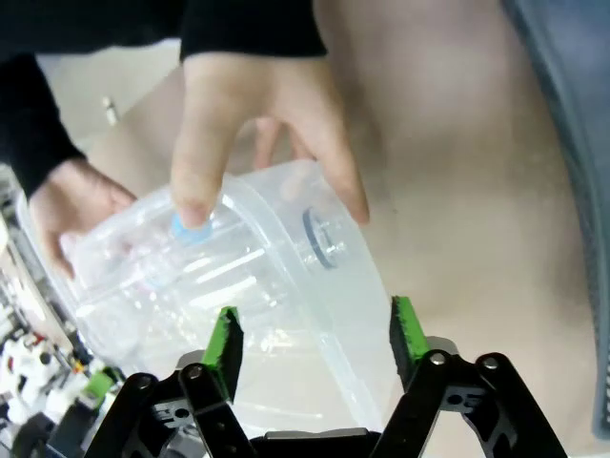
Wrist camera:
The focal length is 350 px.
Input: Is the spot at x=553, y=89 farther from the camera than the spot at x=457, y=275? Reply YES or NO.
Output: NO.
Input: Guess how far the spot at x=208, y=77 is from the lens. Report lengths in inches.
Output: 5.9
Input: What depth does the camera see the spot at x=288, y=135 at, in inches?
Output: 11.5
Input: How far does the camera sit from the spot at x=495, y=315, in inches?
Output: 10.7
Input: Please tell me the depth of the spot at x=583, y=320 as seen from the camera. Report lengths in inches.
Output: 9.0
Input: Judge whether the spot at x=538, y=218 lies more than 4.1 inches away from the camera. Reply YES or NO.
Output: YES.
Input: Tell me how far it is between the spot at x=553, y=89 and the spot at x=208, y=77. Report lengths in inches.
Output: 8.4
